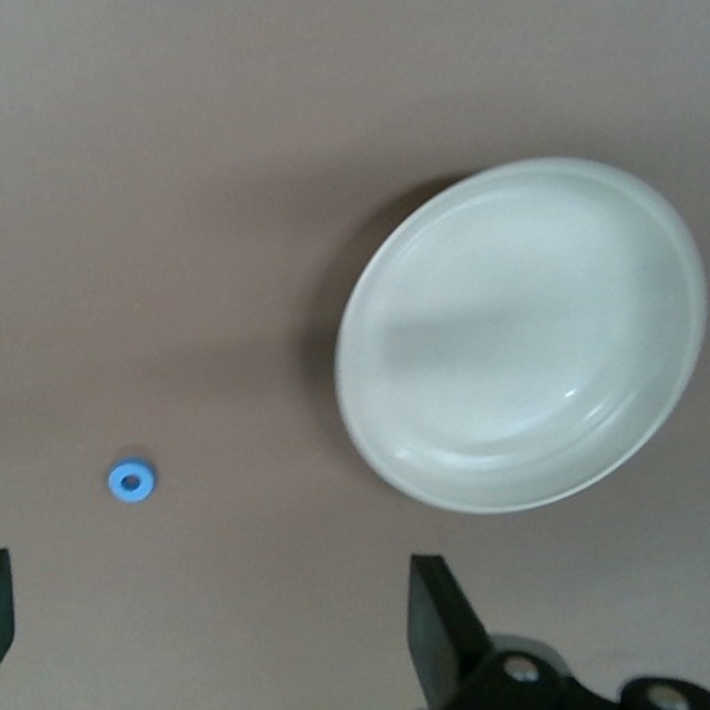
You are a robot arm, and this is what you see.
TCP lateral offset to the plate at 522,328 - Right 15.7 cm.
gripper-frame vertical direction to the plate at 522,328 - Up.
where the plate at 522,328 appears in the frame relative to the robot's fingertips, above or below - Above.
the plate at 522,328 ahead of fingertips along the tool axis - 21.5 cm.
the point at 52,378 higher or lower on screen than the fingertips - Higher.
